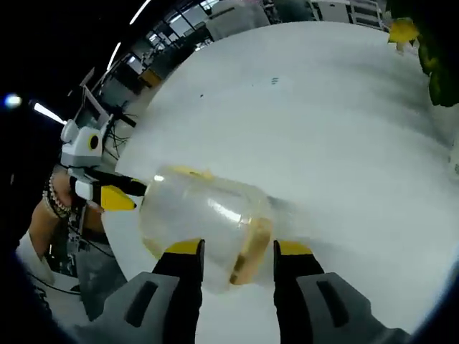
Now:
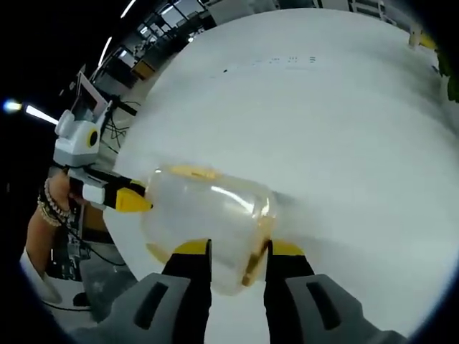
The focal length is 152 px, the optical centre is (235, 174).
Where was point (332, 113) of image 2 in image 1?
[277, 133]
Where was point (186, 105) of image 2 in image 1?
[170, 125]
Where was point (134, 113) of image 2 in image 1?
[134, 125]
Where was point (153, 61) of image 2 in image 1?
[160, 69]
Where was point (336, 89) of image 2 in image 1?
[289, 107]
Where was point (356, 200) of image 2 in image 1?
[285, 217]
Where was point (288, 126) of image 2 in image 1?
[236, 147]
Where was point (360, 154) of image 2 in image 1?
[297, 173]
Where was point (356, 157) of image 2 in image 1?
[292, 175]
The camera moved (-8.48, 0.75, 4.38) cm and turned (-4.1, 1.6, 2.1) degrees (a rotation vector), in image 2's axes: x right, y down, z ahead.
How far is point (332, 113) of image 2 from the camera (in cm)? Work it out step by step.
Same point in image 1: (277, 133)
Lens distortion: too large to triangulate
Depth ≈ 17.6 cm
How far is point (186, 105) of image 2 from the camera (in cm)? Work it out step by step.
Same point in image 1: (170, 125)
Lens distortion: too large to triangulate
Depth ≈ 34.4 cm
